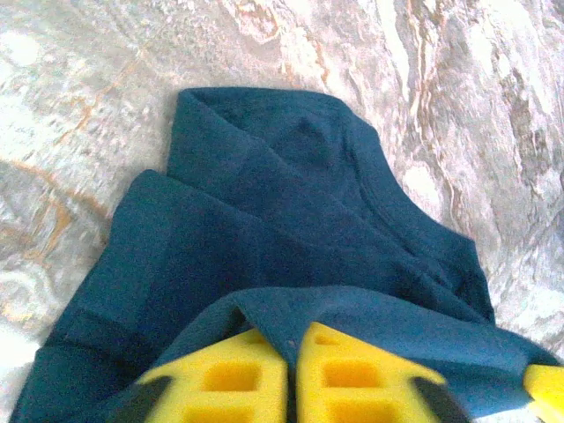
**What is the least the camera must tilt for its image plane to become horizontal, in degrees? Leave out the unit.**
32

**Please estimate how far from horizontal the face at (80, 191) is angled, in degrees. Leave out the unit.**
0

